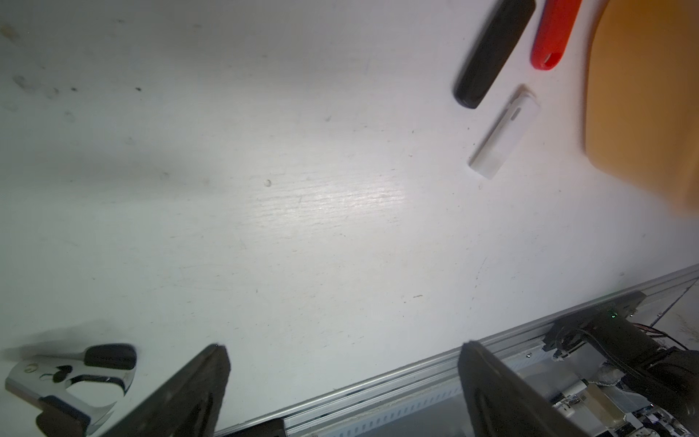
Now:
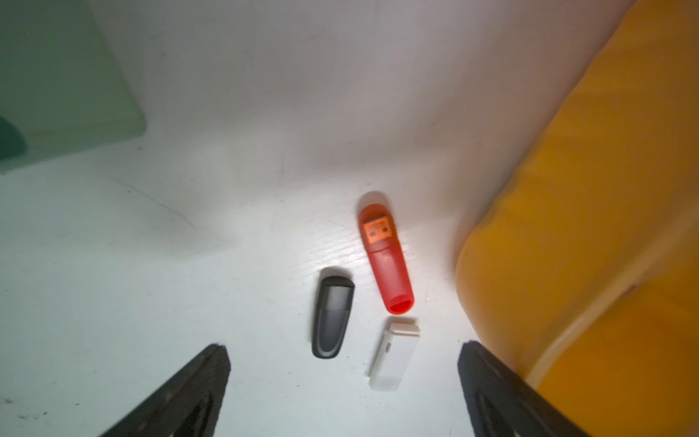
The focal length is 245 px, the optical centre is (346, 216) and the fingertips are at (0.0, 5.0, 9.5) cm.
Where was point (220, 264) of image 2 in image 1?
out of view
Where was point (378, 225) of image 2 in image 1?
out of view
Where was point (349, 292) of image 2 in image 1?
[530, 11]
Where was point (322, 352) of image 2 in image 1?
[466, 100]
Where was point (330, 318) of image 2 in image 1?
[500, 43]
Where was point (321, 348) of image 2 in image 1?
[469, 94]
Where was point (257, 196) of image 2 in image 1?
out of view
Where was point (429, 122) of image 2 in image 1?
out of view
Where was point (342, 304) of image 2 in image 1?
[519, 24]
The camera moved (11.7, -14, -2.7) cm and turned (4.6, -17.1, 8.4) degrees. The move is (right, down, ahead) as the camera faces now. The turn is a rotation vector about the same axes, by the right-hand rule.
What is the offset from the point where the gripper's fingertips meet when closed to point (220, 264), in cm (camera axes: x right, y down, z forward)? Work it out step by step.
Match in image 1: out of view, so can't triangulate
Depth ≈ 12.3 cm
Right of the camera = (x − centre x) × depth / focal length = (220 − 346) × 12.3 / 245 = -6.3 cm
Down from the camera = (y − centre y) × depth / focal length = (264 − 216) × 12.3 / 245 = 2.4 cm
Offset = (right, down, depth) − fingertips = (-6.3, 2.4, 12.3) − (0.0, 5.0, 9.5) = (-6.3, -2.6, 2.8) cm
Would the fingertips close on that exact spot? no
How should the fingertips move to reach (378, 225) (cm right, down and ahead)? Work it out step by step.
Match in image 1: out of view, so can't triangulate
Depth ≈ 11.4 cm
Right of the camera = (x − centre x) × depth / focal length = (378 − 346) × 11.4 / 245 = 1.5 cm
Down from the camera = (y − centre y) × depth / focal length = (225 − 216) × 11.4 / 245 = 0.4 cm
Offset = (right, down, depth) − fingertips = (1.5, 0.4, 11.4) − (0.0, 5.0, 9.5) = (1.5, -4.6, 1.9) cm
Would the fingertips close on that exact spot? no
